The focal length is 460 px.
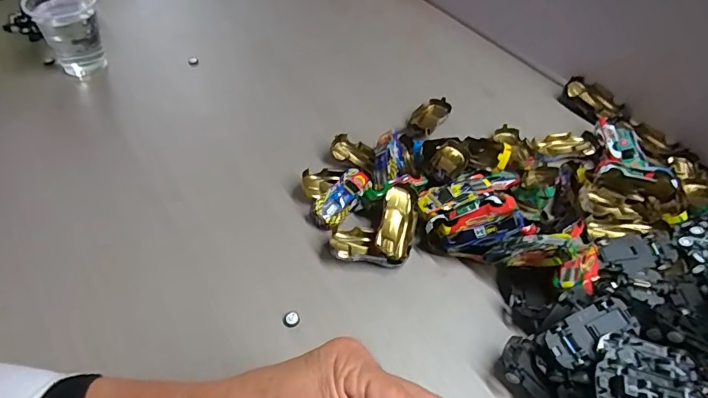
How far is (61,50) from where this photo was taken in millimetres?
483

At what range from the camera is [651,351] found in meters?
0.297

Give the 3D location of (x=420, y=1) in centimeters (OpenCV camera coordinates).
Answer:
(9.1, -27.1, 63.5)

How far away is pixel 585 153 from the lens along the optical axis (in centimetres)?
46.4

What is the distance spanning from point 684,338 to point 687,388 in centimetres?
4.4

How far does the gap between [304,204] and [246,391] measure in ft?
0.717

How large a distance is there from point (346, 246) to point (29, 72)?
1.339 ft

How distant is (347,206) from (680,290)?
0.257 meters

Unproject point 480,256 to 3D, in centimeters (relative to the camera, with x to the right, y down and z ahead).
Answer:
(9.9, 4.5, 36.6)

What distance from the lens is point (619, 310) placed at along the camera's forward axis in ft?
1.029

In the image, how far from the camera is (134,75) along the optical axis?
19.62 inches

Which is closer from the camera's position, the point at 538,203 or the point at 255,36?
the point at 538,203

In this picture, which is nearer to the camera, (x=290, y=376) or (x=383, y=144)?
(x=290, y=376)

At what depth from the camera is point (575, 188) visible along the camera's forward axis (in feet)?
1.431

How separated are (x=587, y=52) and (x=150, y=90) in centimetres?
104.3

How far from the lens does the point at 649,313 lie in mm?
334

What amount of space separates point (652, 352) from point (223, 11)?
0.578 m

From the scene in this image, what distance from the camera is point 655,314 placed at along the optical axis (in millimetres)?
327

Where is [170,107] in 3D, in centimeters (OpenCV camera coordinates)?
(-18.9, -9.4, 47.0)

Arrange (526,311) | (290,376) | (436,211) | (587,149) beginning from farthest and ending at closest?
1. (587,149)
2. (436,211)
3. (526,311)
4. (290,376)

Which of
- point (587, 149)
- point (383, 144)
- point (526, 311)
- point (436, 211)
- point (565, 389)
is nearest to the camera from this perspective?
point (565, 389)

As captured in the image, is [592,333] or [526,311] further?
[526,311]

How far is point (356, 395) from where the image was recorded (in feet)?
0.659
